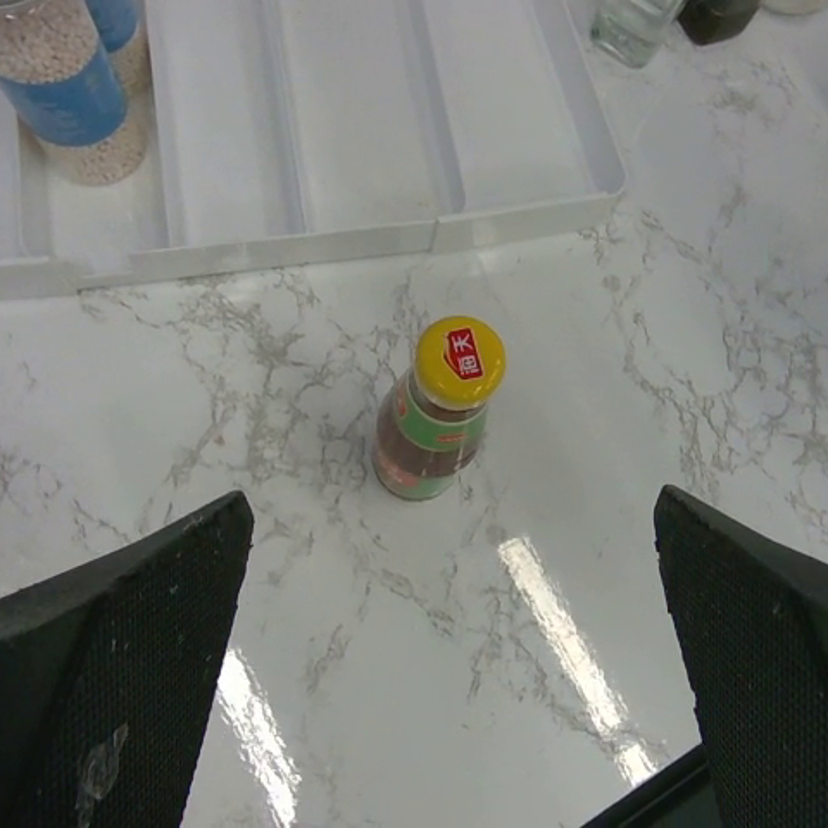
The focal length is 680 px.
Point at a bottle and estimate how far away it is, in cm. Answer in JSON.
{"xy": [628, 30], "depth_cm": 50.5}
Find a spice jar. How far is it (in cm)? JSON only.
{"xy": [42, 50], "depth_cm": 33.4}
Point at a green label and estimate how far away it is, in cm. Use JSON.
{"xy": [437, 435], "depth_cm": 27.8}
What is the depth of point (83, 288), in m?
0.42
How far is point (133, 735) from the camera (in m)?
0.10
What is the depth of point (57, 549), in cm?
37.9
